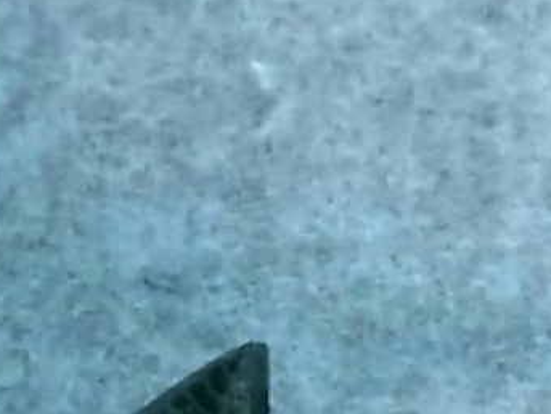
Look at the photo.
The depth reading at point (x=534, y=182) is 12cm.
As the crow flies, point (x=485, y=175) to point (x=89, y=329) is 7cm.
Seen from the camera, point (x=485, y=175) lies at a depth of 12cm.
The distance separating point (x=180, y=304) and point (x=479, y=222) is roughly 5cm.
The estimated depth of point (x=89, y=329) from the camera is 13cm.
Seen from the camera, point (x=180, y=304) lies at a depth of 12cm.
